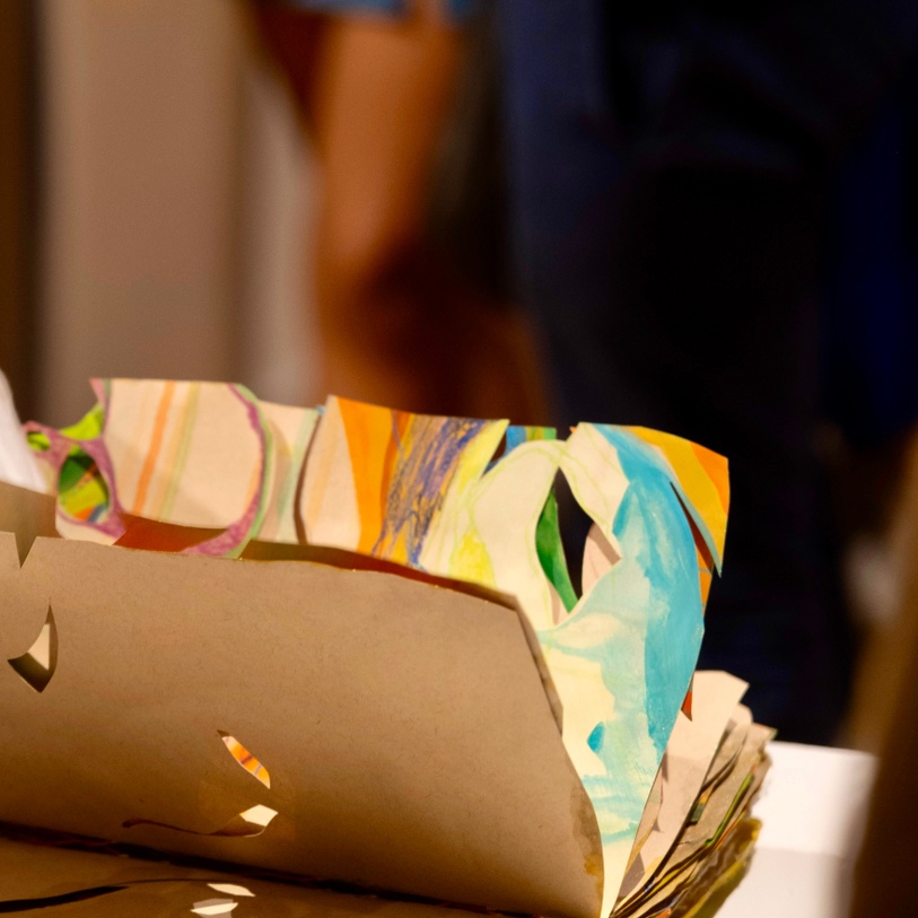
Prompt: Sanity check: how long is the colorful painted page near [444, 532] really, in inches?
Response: The longest side of the colorful painted page near [444, 532] is approximately 9.1 inches.

